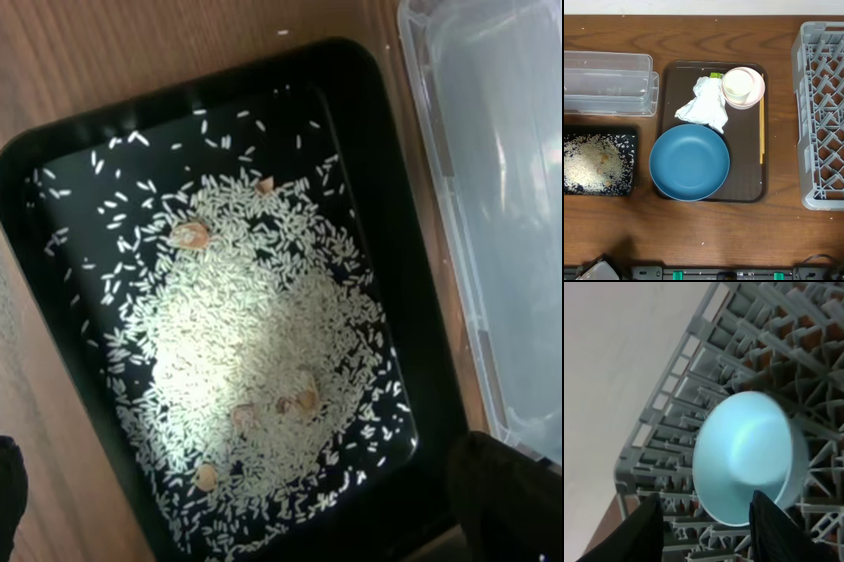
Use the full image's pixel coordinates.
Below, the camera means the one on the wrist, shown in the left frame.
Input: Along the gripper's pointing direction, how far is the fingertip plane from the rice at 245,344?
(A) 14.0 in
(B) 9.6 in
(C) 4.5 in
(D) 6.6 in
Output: (D) 6.6 in
